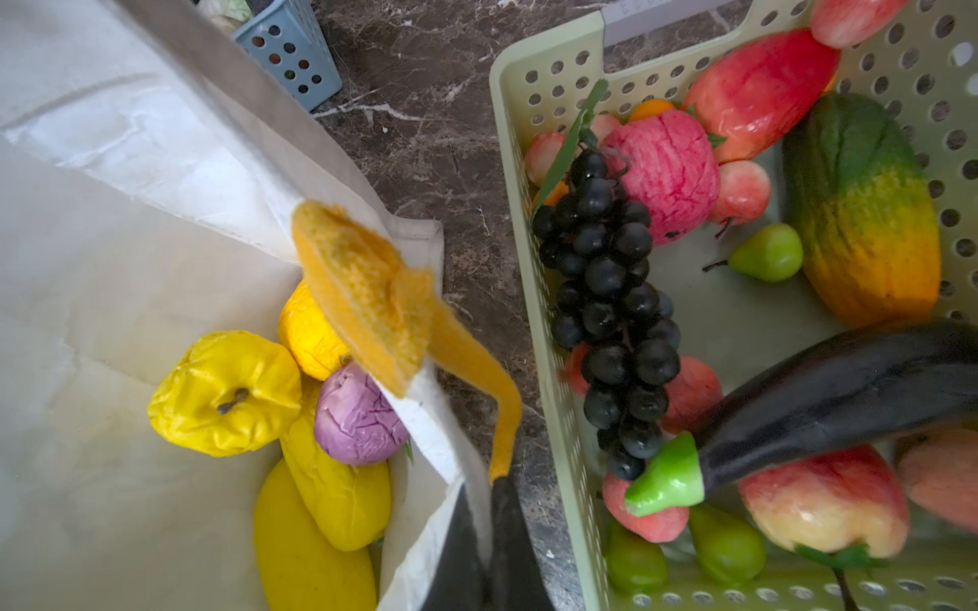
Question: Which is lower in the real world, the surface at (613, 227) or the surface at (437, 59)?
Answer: surface at (437, 59)

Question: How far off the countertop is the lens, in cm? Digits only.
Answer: 24.2

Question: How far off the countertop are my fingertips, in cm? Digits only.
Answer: 14.2

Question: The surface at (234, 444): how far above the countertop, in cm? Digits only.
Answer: 8.8

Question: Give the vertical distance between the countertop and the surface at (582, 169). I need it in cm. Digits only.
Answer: 8.4

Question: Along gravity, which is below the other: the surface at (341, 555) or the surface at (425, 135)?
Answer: surface at (425, 135)

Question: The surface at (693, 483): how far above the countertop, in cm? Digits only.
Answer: 6.7

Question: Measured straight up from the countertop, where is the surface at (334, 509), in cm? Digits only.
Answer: 6.0

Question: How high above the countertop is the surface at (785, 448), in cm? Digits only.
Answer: 6.5

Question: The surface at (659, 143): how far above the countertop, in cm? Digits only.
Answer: 6.7

